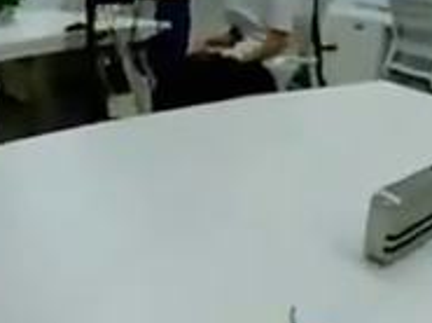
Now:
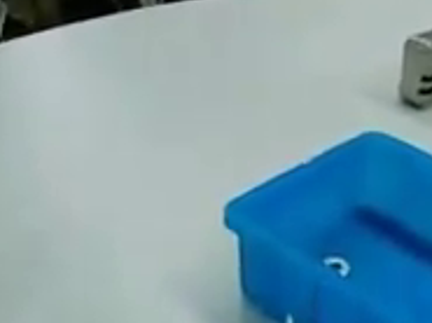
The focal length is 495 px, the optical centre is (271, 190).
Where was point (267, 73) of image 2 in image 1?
[232, 217]
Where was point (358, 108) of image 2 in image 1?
[320, 266]
